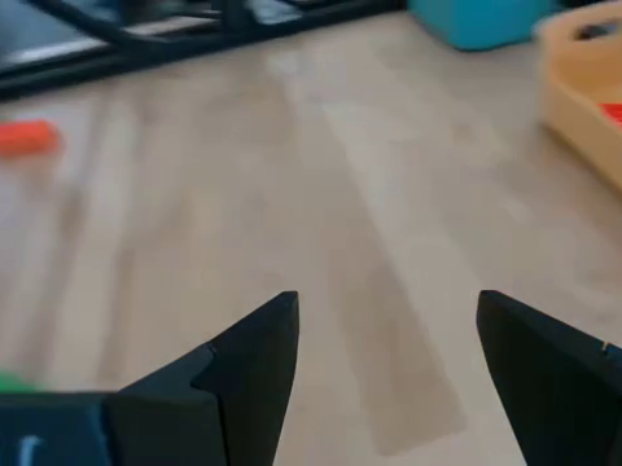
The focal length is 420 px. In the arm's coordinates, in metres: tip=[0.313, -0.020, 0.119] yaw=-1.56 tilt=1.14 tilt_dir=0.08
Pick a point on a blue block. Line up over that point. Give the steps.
Blue block: pixel (480, 25)
Where the gripper would land: (407, 460)
Error right in the image ≈ 0.117 m
Error up in the image ≈ 0.414 m
Image right, in the arm's axes = (cos(yaw), sin(yaw)) = (cos(-1.56), sin(-1.56)) = (0.011, -1.000)
Image up, in the arm's axes = (-sin(yaw), cos(yaw)) = (1.000, 0.011)
Move = error right × image right + error up × image up = 0.117 × (0.011, -1.000) + 0.414 × (1.000, 0.011) = (0.415, -0.112) m
Target = tip + move = (0.313, -0.020) + (0.415, -0.112) = (0.728, -0.132) m
Distance to move = √(0.415² + (-0.112)²) = 0.430 m
Lined up to begin with (within 0.02 m)? 0.430 ≥ 0.02, so no
